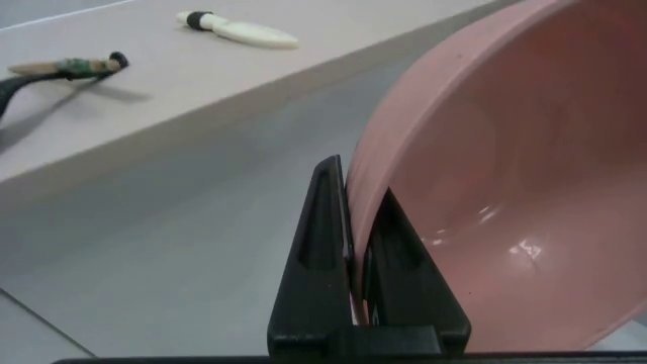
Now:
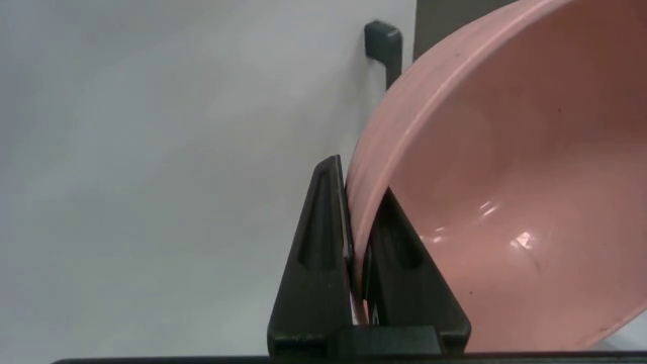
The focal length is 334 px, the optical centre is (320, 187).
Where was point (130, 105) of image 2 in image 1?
[293, 181]
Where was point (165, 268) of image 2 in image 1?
[281, 266]
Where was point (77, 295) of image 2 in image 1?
[241, 278]
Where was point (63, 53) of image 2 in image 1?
[278, 162]
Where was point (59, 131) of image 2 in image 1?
[265, 194]
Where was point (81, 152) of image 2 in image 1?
[269, 202]
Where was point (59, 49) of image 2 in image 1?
[277, 161]
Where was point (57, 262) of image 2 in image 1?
[241, 258]
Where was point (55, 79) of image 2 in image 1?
[272, 172]
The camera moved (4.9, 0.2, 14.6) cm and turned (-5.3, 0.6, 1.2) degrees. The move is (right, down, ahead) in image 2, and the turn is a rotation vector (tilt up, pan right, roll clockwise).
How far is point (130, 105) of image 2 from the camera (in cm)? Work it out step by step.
In image 1: (293, 181)
Lens distortion: small
Without the rotation = (293, 181) rotated by (5.3, -0.6, -1.2) degrees = (289, 151)
Parallax in x = 289 − 130 = 159 px
Pixels from centre = 289 − 320 = -31 px
Depth = (focal length × move right − pixels from centre × move ahead) / parallax = (334 × 4.9 − (-31) × 14.6) / 159 = (1636.6 − (-452.6)) / 159 = 2089.2 / 159 = 13.1 cm
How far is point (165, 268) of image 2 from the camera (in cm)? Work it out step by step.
In image 1: (281, 266)
Lens distortion: small
Without the rotation = (281, 266) rotated by (5.3, -0.6, -1.2) degrees = (279, 235)
Parallax in x = 279 − 165 = 114 px
Pixels from centre = 279 − 320 = -41 px
Depth = (focal length × move right − pixels from centre × move ahead) / parallax = (334 × 4.9 − (-41) × 14.6) / 114 = (1636.6 − (-598.6)) / 114 = 2235.2 / 114 = 19.6 cm
